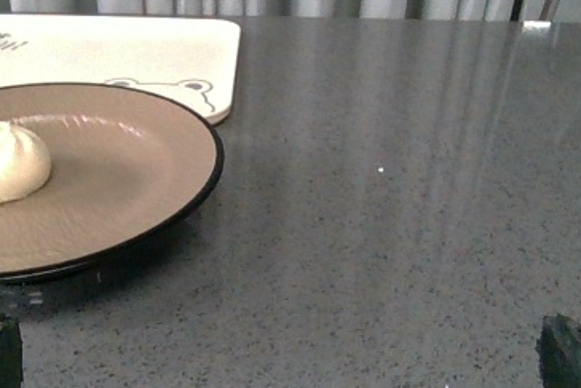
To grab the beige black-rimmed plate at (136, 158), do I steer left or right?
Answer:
left
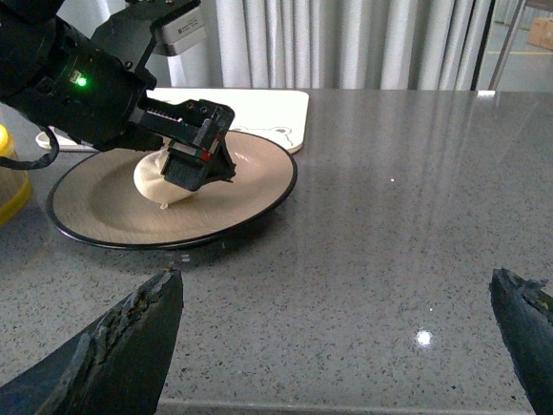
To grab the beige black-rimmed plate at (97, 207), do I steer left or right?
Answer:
left
